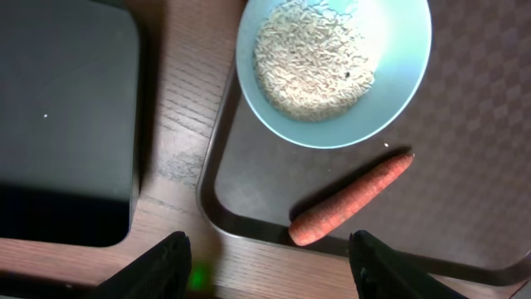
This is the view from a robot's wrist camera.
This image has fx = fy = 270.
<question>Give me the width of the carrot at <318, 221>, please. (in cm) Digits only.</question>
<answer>2.2</answer>
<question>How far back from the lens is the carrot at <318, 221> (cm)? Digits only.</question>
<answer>24.1</answer>
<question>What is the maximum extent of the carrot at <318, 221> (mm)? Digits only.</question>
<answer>126</answer>
